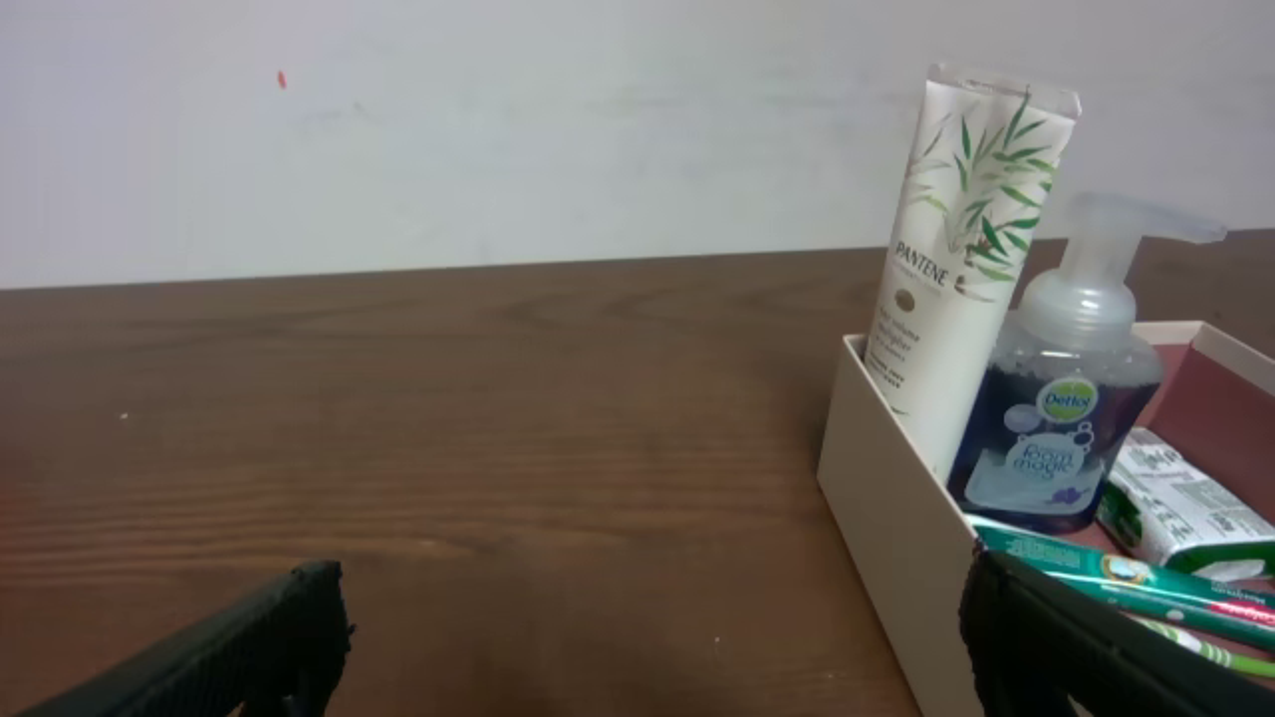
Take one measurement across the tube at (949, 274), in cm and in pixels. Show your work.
Real span ≈ 5.0 cm
Edge pixels: (887, 259), (1013, 290)
Apparent span = √((1013 - 887)² + (290 - 259)²) = 130 px
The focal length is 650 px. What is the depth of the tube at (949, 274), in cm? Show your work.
Depth = focal length · real span / apparent span = 650 · 5.0 / 130 = 25.0 cm
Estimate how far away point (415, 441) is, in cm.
39.1
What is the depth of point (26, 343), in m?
0.49
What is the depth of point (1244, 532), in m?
0.28
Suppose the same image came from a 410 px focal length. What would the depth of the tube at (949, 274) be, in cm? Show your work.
Depth = focal length · real span / apparent span = 410 · 5.0 / 130 = 15.8 cm
